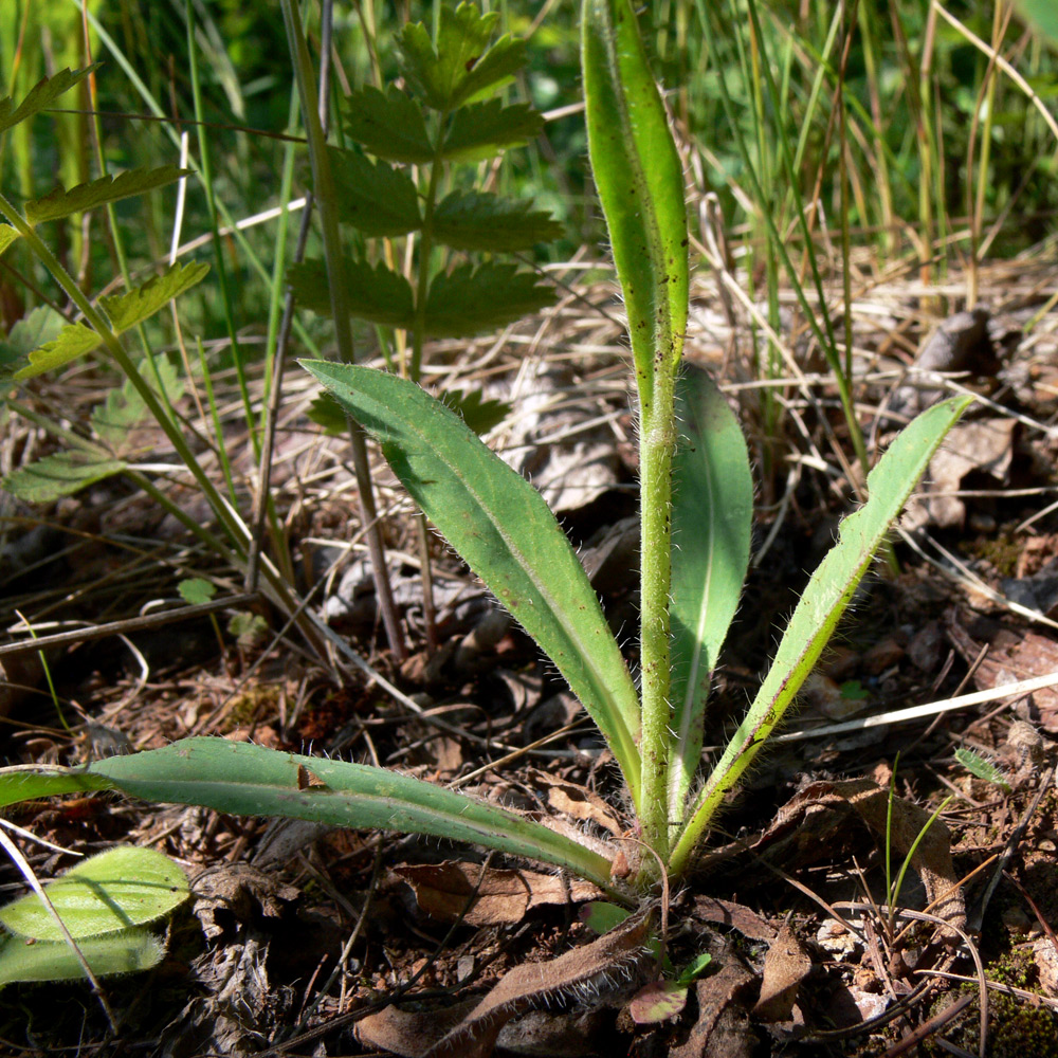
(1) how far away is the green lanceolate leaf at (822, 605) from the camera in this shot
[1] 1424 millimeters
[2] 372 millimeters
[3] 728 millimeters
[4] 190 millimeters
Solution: 4
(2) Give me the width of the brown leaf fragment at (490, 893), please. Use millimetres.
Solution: 10 millimeters
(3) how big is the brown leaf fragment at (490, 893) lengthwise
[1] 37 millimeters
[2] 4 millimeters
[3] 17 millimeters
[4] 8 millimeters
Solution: 1
